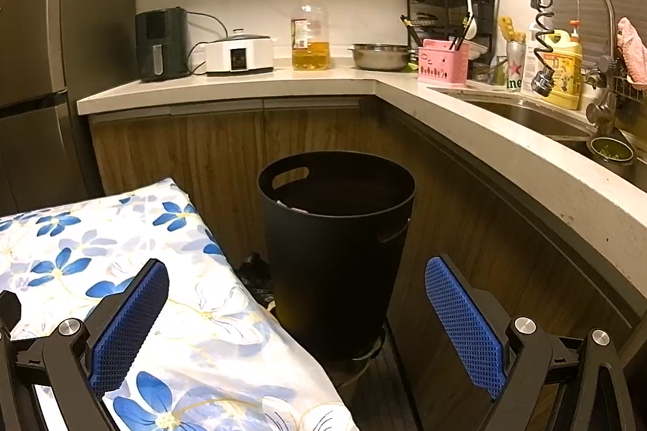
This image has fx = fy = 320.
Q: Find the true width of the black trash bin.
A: 7.2 in
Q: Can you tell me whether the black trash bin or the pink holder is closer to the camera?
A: The black trash bin
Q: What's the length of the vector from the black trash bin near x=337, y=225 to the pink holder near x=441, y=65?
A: 27.7 in
